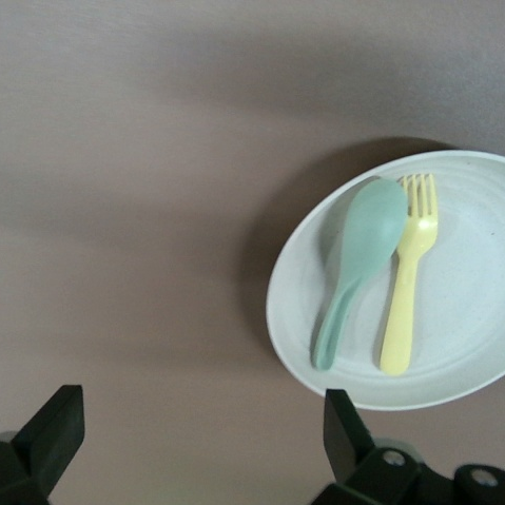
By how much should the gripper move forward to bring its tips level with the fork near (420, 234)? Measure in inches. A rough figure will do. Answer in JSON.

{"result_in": 4}

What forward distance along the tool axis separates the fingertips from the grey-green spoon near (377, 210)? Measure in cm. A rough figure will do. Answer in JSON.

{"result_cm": 8}

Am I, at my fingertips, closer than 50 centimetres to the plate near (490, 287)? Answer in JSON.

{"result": true}

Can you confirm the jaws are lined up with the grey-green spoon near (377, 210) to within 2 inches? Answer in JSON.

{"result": false}

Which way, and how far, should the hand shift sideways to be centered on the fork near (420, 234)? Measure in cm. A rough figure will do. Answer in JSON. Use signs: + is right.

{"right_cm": 13}

